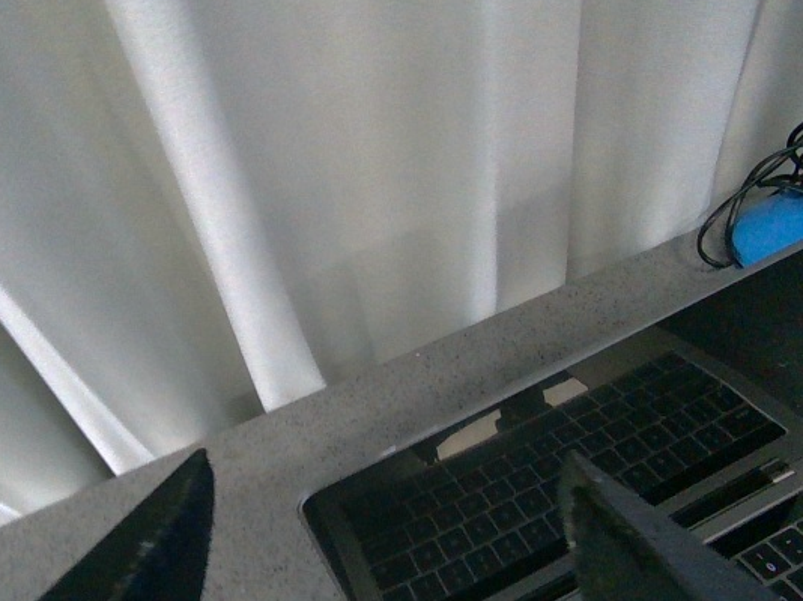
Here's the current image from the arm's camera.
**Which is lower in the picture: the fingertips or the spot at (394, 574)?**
The spot at (394, 574) is lower in the picture.

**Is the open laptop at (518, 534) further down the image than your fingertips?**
Yes.

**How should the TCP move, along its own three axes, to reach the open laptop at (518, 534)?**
Go 4.4 in right, 8.4 in down and 7.1 in forward.

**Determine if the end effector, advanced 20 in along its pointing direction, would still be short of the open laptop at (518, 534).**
No

